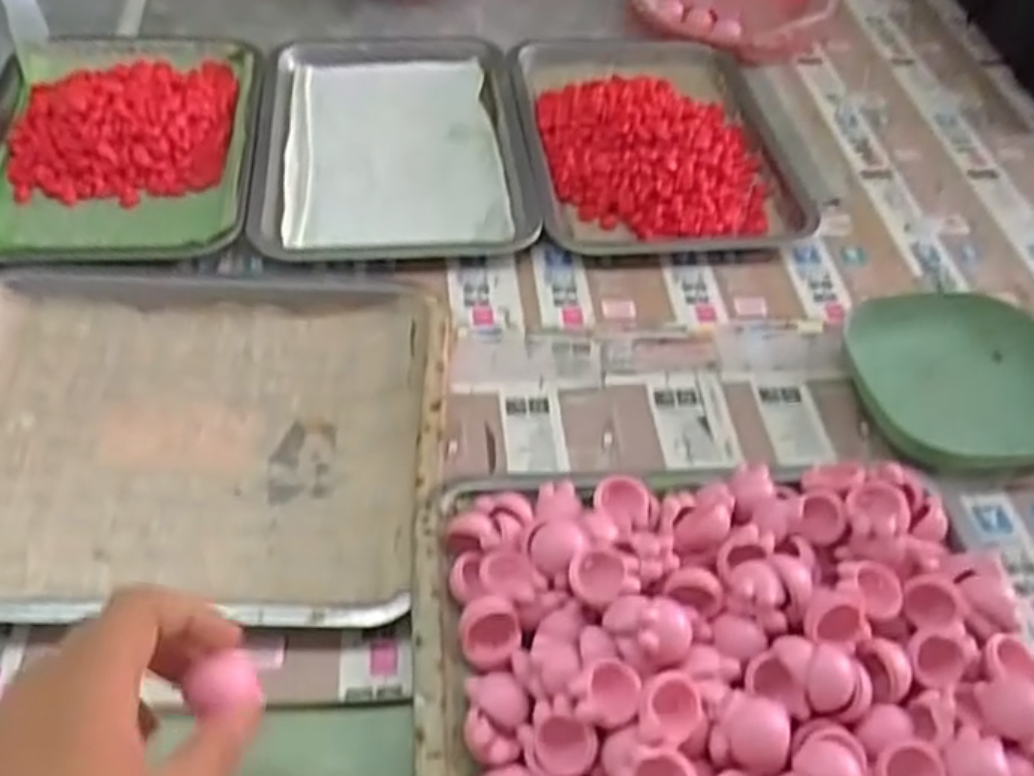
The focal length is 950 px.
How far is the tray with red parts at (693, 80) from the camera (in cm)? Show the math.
Endpoints: (527, 150), (806, 150)
True span ≈ 24.2 cm
Span in the image = 806 − 527 = 279 px
Distance from the camera = focal length × true span ÷ span in the image = 950 × 24.2 ÷ 279 = 82.4 cm
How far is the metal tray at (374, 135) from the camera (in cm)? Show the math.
Endpoints: (246, 217), (542, 217)
True span ≈ 25.0 cm
Span in the image = 542 − 246 = 296 px
Distance from the camera = focal length × true span ÷ span in the image = 950 × 25.0 ÷ 296 = 80.2 cm
